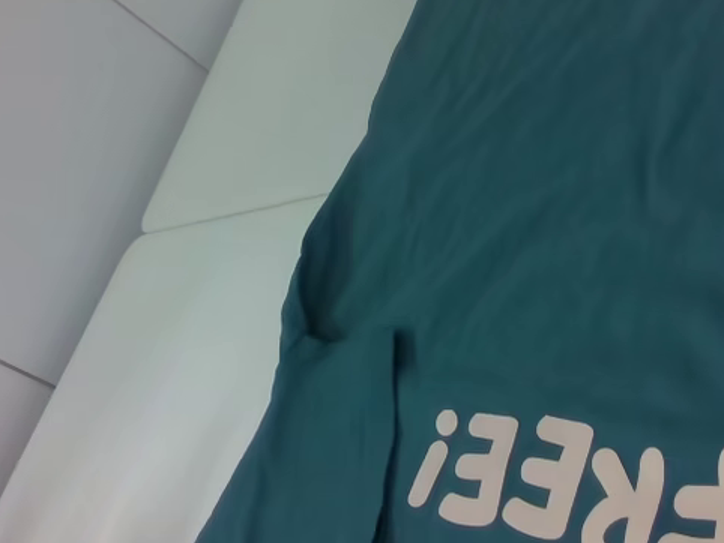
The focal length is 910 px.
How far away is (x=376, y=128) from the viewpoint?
0.665m

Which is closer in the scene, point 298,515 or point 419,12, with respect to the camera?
point 298,515

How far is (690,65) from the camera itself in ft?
1.548

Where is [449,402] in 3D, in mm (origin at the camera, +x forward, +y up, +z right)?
(473, -68, 45)

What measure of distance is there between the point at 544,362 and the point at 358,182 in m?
0.245

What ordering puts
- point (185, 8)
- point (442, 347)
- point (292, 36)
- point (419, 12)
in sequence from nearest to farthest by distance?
point (442, 347) < point (419, 12) < point (292, 36) < point (185, 8)

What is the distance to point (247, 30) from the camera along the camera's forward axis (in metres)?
0.990

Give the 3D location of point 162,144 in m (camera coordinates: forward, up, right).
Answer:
(1.043, 0.147, -0.230)

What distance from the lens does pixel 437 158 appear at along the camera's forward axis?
592 mm

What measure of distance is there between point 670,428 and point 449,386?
128 mm

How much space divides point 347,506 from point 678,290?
20.2 cm

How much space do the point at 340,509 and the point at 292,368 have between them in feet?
0.361

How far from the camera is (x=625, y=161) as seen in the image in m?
0.470

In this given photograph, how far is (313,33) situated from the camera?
852 millimetres

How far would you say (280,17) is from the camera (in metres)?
0.935

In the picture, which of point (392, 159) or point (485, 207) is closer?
point (485, 207)

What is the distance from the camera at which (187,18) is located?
1049 millimetres

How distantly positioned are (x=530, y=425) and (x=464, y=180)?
0.183 m

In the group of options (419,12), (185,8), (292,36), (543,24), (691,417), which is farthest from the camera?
(185,8)

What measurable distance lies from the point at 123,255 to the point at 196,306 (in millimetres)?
215

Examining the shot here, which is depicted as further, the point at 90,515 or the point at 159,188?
the point at 159,188

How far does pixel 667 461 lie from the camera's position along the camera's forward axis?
1.223 feet

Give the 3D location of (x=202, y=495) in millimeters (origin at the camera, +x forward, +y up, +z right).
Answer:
(603, -148, -105)
